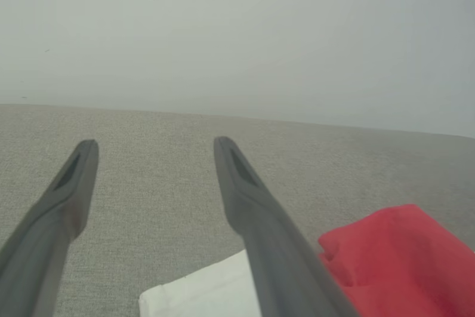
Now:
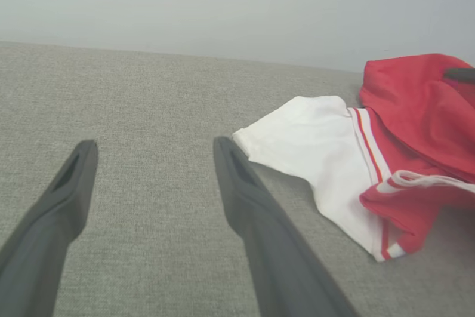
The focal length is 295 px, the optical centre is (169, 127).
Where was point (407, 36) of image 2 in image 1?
[363, 91]
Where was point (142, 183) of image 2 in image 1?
[142, 208]
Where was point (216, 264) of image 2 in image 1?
[190, 258]
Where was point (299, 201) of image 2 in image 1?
hidden
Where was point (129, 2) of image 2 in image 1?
[133, 71]
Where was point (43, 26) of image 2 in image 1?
[63, 89]
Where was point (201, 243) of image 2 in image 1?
[181, 245]
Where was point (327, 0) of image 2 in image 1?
[292, 66]
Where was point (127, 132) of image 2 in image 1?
[132, 174]
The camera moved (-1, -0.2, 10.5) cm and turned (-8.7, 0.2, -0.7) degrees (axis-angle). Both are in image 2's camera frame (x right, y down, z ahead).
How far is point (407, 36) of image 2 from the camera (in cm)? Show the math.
Same point in image 1: (363, 91)
Lens distortion: too large to triangulate
Estimated depth: about 55.2 cm
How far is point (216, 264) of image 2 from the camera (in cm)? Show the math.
Same point in image 1: (190, 258)
Lens distortion: small
Without the rotation = (190, 258) rotated by (8.7, -0.2, 0.7) degrees = (187, 208)
Disparity in y = 208 - 264 = -56 px
Pixels from centre = 208 - 127 = 81 px
Depth = (focal length * move down - pixels from centre * move ahead) / disparity = (295 * (-0.2) - 81 * 10.5) / (-56) = (-59 - 850.5) / (-56) = -909.5 / (-56) = 16.2 cm
